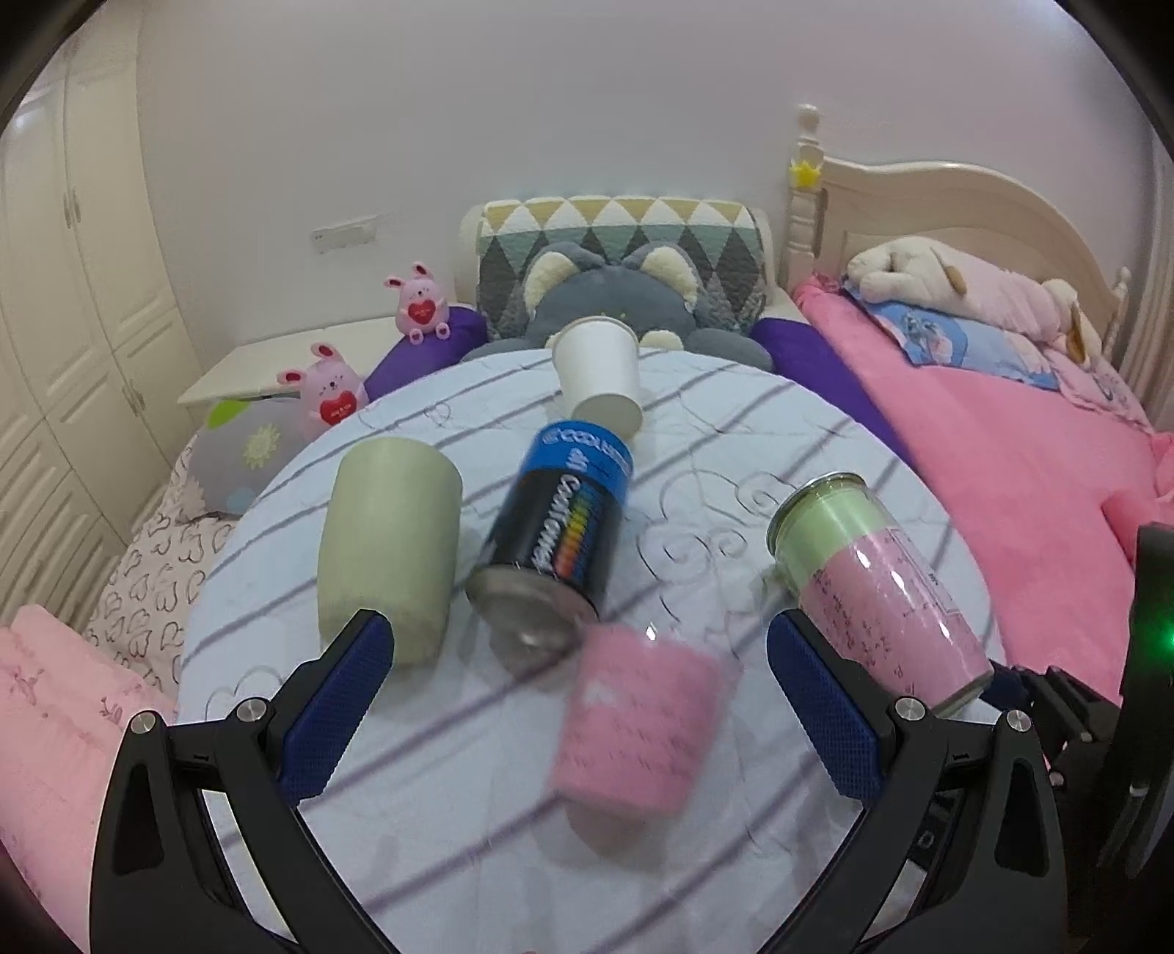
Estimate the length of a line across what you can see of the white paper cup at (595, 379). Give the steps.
Real size ≈ 6.0 cm
Opposite edges: (558, 381), (639, 377)
Size in the image = √((639 − 558)² + (381 − 377)²) = 81 px
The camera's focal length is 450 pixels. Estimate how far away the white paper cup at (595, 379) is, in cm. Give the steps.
Distance = focal length × real size ÷ size in the image = 450 × 6.0 ÷ 81 = 33.3 cm
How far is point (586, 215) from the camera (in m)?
0.902
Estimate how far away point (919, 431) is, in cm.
57.0
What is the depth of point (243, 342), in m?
1.338
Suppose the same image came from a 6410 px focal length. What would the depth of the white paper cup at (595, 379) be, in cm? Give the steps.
Distance = focal length × real size ÷ size in the image = 6410 × 6.0 ÷ 81 = 474.8 cm
